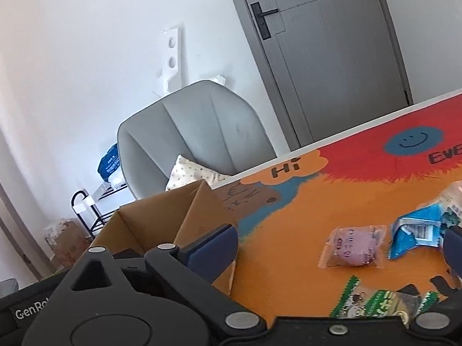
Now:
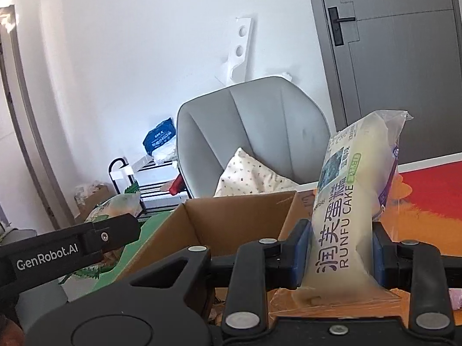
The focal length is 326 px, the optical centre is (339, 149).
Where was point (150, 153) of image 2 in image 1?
[106, 179]
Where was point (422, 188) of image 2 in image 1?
[337, 158]
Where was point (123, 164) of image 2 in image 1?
[84, 195]
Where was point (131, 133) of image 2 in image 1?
[86, 164]
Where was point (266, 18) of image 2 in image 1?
[192, 25]
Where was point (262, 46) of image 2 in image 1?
[193, 53]
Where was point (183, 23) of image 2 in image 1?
[115, 46]
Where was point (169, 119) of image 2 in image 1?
[119, 143]
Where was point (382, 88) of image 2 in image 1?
[316, 73]
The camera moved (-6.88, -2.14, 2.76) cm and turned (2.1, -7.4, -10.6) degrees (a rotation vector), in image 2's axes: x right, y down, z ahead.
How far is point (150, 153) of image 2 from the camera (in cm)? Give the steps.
Match in image 1: (106, 179)
Lens distortion: too large to triangulate
Depth ~ 183.5 cm
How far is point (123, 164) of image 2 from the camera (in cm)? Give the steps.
Match in image 1: (84, 195)
Lens distortion: too large to triangulate
Depth ~ 199.6 cm
